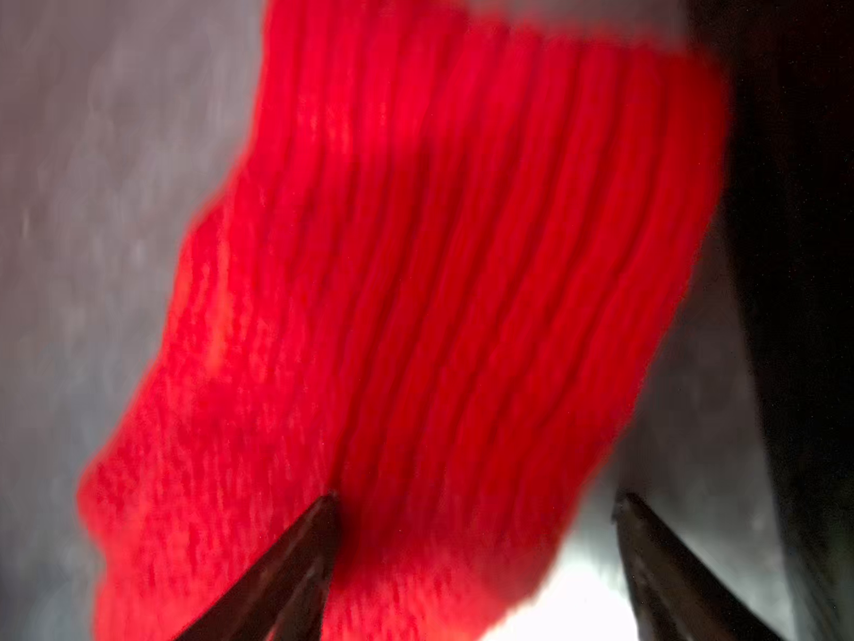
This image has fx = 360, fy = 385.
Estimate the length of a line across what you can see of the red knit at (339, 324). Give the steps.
Actual span ≈ 14.7 cm
Edges: (180, 262), (616, 434)
Span in pixels = √((616 − 180)² + (434 − 262)²) = 469 px
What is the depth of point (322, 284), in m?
0.104
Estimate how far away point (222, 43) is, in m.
0.132
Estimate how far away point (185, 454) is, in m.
0.119
